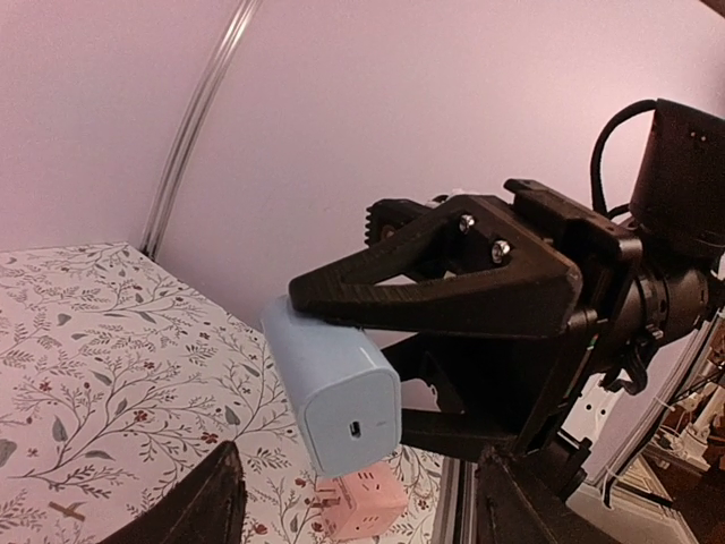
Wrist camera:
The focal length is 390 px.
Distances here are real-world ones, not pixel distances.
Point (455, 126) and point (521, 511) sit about 0.59 m from each other.
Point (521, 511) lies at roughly 0.06 m from the camera.
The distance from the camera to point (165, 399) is 0.37 m.
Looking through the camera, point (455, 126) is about 0.58 m away.
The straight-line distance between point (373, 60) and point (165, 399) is 0.60 m.
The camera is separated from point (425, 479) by 0.44 m.
